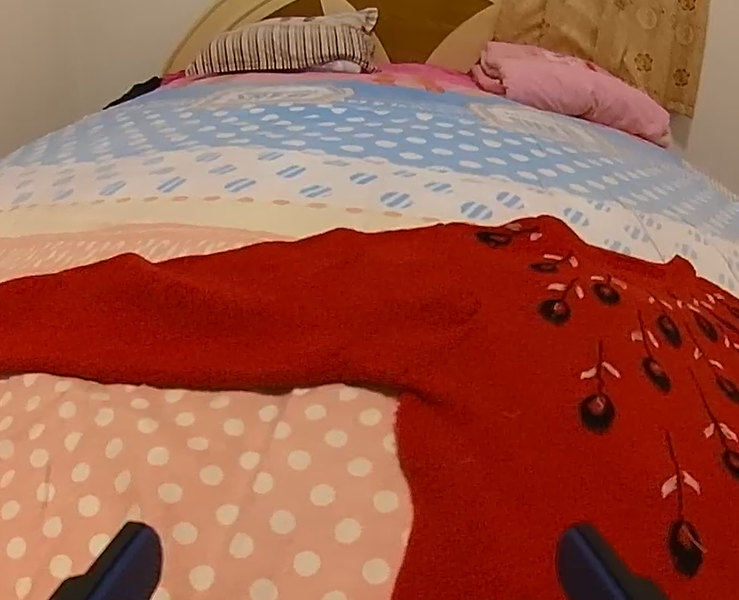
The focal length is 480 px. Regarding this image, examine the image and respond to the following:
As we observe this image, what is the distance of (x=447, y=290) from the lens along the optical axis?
0.293 meters

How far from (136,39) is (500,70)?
151.3 centimetres

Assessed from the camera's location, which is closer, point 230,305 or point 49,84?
point 230,305

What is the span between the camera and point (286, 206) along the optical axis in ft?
1.336

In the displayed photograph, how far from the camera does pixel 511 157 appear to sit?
0.645 metres

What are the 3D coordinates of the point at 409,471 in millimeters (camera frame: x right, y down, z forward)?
(16, 67, 178)

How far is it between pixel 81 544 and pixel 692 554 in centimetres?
24.5

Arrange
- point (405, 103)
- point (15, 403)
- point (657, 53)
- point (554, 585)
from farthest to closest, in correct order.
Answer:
1. point (657, 53)
2. point (405, 103)
3. point (15, 403)
4. point (554, 585)

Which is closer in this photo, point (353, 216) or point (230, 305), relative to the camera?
point (230, 305)

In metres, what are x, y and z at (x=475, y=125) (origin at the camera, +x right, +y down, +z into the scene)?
(0.187, -0.317, 0.794)

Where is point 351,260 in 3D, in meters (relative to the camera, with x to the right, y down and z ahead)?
(-0.012, -0.027, 0.321)

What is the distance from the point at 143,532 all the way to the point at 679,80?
2.103 metres

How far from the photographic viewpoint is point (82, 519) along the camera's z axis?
0.148 m

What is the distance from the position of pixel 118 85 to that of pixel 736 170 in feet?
9.035

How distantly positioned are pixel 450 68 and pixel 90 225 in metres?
1.577

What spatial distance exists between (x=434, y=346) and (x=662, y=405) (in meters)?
0.130

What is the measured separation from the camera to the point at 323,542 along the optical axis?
15.4 cm

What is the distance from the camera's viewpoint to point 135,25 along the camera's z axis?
1.640 metres

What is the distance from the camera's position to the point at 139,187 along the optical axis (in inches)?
17.50

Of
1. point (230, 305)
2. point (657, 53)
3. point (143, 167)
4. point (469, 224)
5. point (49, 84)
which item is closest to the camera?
point (230, 305)

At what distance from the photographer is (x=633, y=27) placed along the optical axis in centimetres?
137.8

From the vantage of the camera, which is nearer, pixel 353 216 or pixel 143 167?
pixel 353 216

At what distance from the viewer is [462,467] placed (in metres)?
0.176
